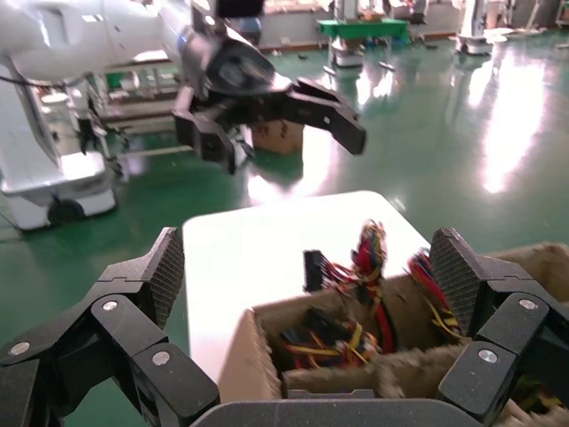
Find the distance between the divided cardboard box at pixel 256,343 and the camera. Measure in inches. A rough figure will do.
It's about 14 inches away.

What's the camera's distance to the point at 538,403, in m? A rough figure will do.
I'd estimate 0.35 meters.

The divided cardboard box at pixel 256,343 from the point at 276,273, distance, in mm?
roughly 456 millimeters

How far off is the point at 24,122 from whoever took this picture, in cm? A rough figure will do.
171 centimeters, roughly.

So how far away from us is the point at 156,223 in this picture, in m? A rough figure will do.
2.12 meters.

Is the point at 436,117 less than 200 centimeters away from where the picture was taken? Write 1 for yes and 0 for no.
0

